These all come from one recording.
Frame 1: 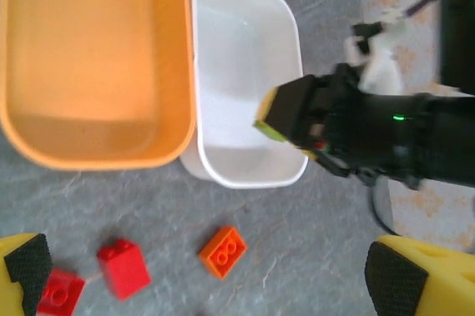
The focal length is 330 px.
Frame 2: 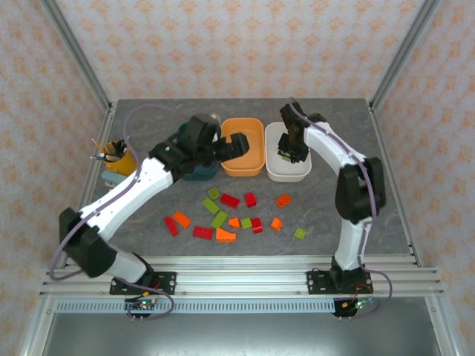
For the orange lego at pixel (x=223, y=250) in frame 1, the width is 51 mm.
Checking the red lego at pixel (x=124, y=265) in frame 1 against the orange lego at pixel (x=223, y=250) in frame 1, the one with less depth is the red lego.
